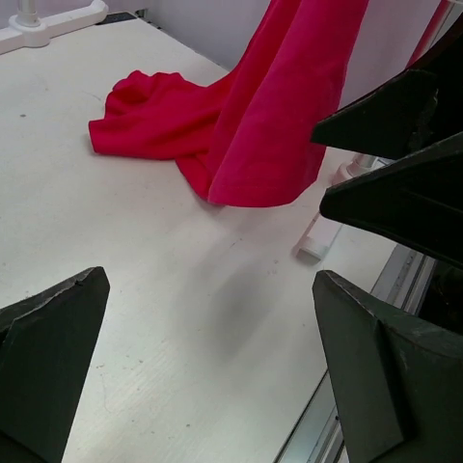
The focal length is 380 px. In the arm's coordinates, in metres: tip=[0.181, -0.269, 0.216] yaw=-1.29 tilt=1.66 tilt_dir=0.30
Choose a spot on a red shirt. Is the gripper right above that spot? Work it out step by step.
Red shirt: at (258, 106)
Going straight down, the gripper lands at: (147, 435)
Offset right in the picture ≈ 0.030 m
Offset up in the picture ≈ 0.151 m
Picture right, in the arm's axes = (cos(yaw), sin(yaw)) = (cos(-1.29), sin(-1.29)) = (0.277, -0.961)
Picture up, in the arm's axes = (-sin(yaw), cos(yaw)) = (0.961, 0.277)
Move = offset right × picture right + offset up × picture up = 0.030 × (0.277, -0.961) + 0.151 × (0.961, 0.277) = (0.153, 0.013) m
New position = tip + move = (0.181, -0.269) + (0.153, 0.013) = (0.334, -0.256) m
Distance to move = √(0.153² + 0.013²) = 0.154 m
Lined up (within 0.02 m)? 0.154 ≥ 0.02, so no
